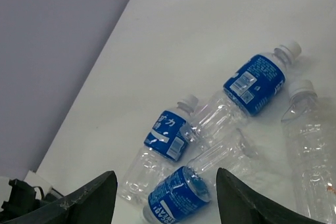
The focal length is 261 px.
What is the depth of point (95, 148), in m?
0.64
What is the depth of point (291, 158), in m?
0.32
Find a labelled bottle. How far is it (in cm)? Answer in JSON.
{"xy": [181, 196], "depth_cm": 34.5}
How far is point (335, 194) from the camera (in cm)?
28.5
